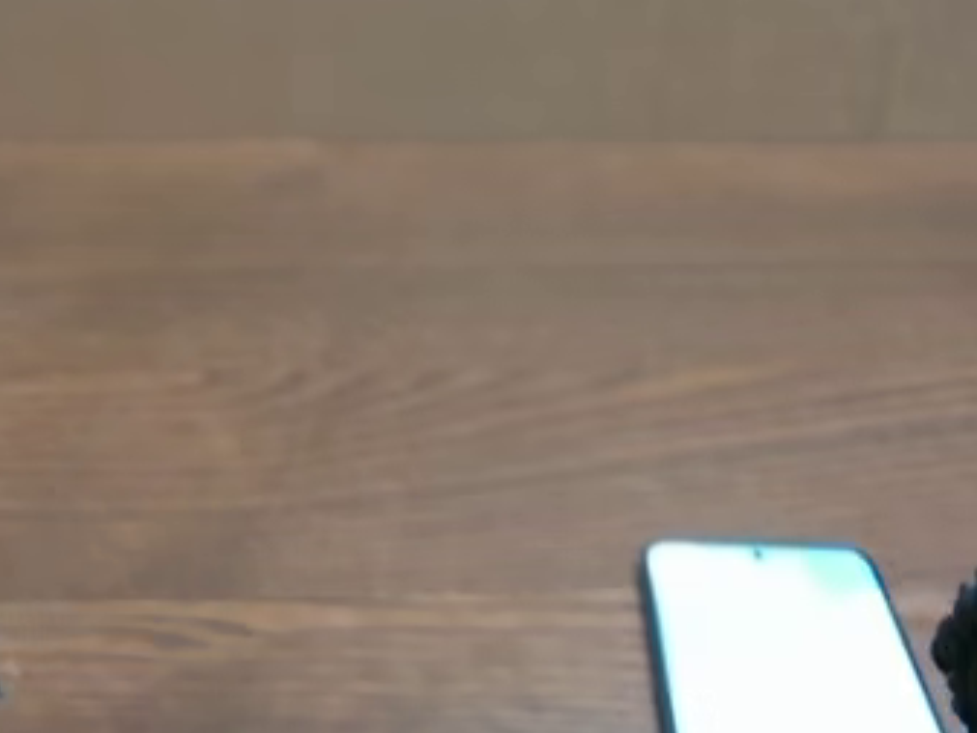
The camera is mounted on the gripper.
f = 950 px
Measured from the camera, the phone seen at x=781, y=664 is 27 centimetres away.
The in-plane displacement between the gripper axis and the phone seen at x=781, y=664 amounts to 10 centimetres right and 15 centimetres down.
